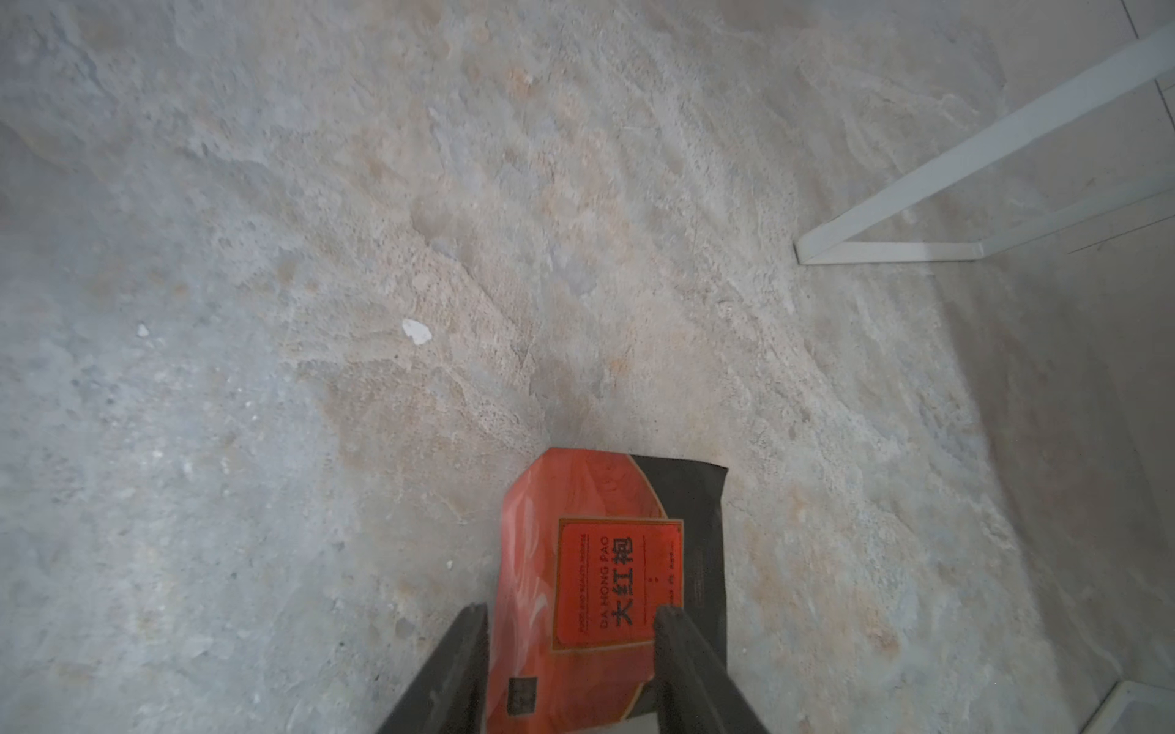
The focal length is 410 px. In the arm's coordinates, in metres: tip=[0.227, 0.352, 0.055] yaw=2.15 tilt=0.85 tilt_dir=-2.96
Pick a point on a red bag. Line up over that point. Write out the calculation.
Red bag: at (592, 565)
Where the gripper would land: (550, 613)
Offset right in the image ≈ 0.012 m
Offset up in the image ≈ 0.010 m
Image right, in the arm's axes = (cos(yaw), sin(yaw)) = (cos(2.15), sin(2.15)) = (-0.547, 0.837)
Image up, in the arm's axes = (-sin(yaw), cos(yaw)) = (-0.837, -0.547)
Move = offset right × image right + offset up × image up = 0.012 × (-0.547, 0.837) + 0.010 × (-0.837, -0.547) = (-0.015, 0.005) m
Target = tip + move = (0.227, 0.352) + (-0.015, 0.005) = (0.212, 0.357) m
Length of the move = √((-0.015)² + 0.005²) = 0.016 m
Lined up already (within 0.02 m)? 0.016 < 0.02, so yes
